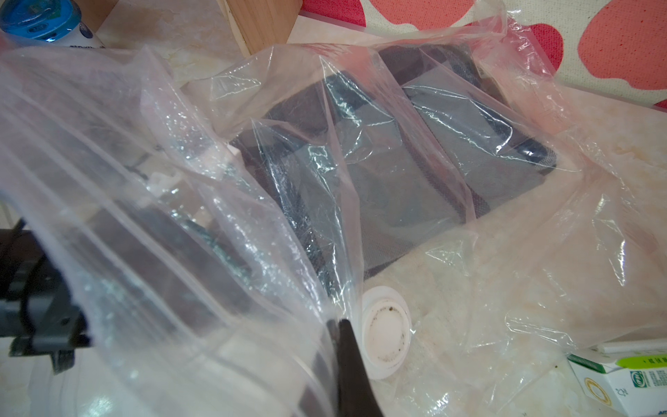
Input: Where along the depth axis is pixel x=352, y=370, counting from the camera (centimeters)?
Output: Looks like 7 centimeters.
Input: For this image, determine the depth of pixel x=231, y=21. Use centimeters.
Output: I'd estimate 29 centimeters.
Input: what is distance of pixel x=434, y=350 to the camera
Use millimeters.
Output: Its depth is about 276 millimeters.
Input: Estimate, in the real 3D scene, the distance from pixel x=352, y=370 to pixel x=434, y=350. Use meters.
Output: Roughly 0.26 meters in a straight line.
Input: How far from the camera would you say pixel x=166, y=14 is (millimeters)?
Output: Close to 464 millimeters.
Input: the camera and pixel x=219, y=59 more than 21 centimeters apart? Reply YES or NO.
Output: YES
